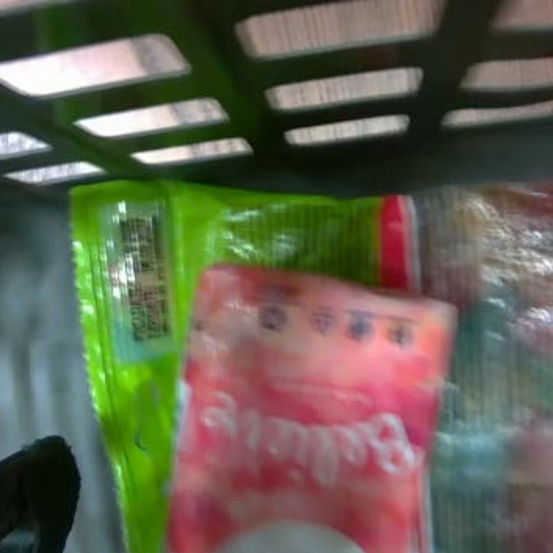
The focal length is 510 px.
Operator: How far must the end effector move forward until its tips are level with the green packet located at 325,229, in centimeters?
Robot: 4.3cm.
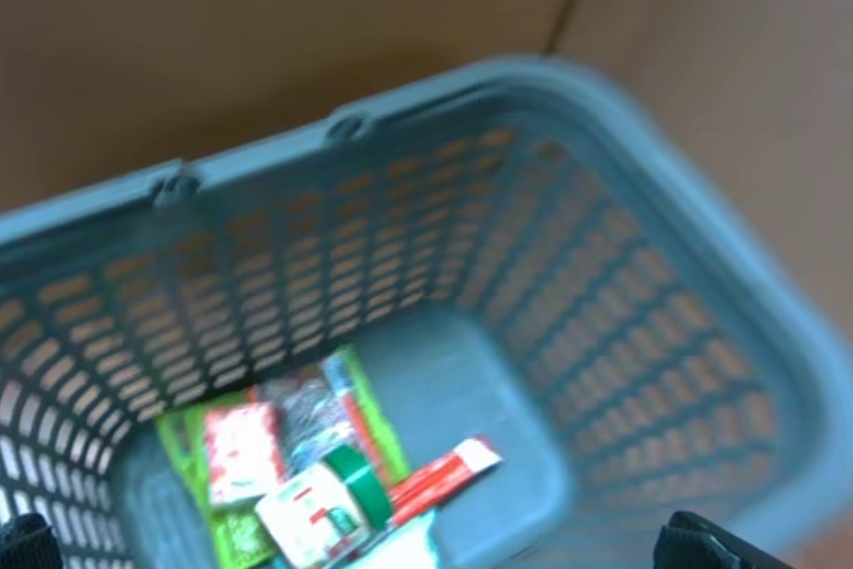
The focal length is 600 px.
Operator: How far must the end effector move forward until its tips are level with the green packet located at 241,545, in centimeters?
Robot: 26.9cm.
